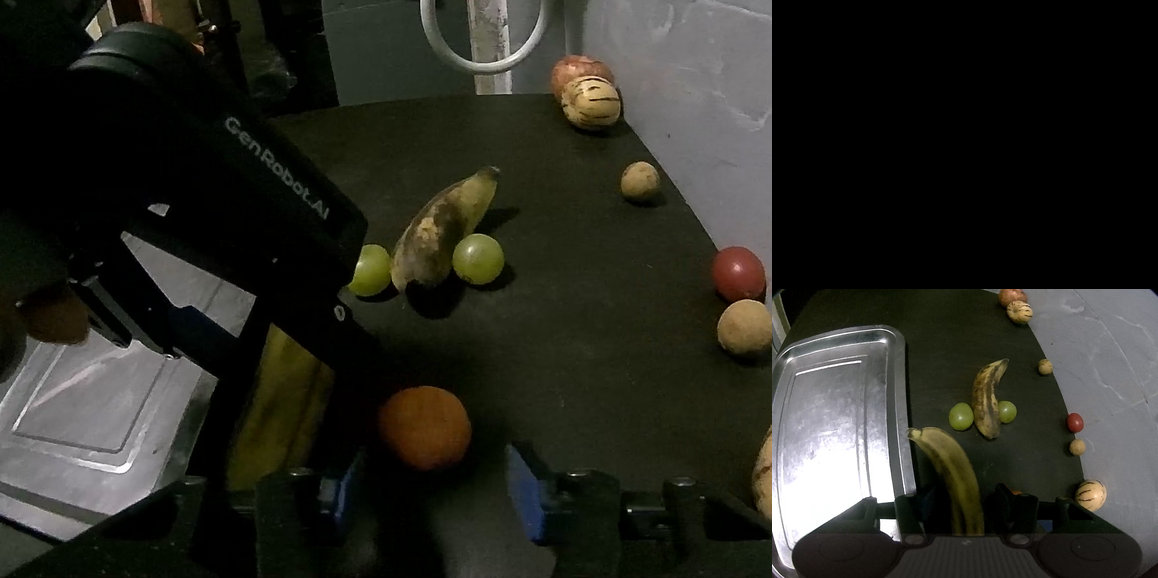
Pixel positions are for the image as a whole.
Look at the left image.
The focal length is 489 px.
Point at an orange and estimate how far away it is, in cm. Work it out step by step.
Position in the image: (425, 426)
Endpoints: (378, 429), (471, 429)
Apparent size = 471 - 378 = 93 px
Actual size ~ 3.3 cm
Distance from the camera = focal length * actual size / apparent size = 489 * 3.3 / 93 = 17.4 cm
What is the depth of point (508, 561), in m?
0.148
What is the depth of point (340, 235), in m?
0.121
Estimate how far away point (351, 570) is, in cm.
15.1
